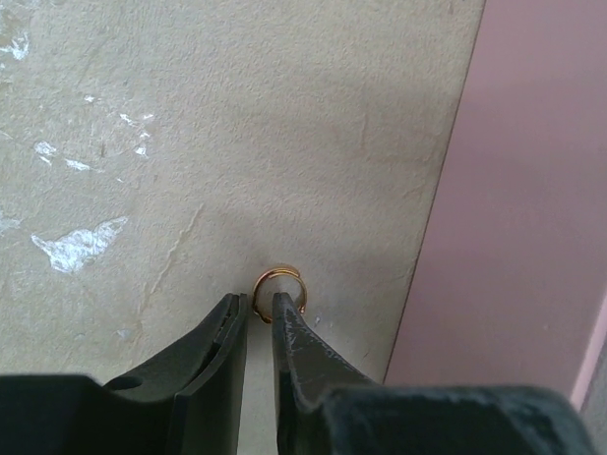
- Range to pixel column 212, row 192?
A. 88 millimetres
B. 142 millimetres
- B. 142 millimetres
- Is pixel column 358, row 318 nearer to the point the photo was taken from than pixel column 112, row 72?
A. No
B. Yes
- A. No
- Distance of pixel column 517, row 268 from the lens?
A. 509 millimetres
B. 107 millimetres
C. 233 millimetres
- B. 107 millimetres
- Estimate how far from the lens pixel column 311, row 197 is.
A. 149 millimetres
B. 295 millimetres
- A. 149 millimetres
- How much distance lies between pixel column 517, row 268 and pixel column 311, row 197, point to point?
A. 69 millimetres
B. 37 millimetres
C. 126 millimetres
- A. 69 millimetres
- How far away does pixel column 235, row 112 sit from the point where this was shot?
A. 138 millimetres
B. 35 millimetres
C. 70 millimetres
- A. 138 millimetres
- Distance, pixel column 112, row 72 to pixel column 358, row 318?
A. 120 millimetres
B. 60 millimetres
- A. 120 millimetres
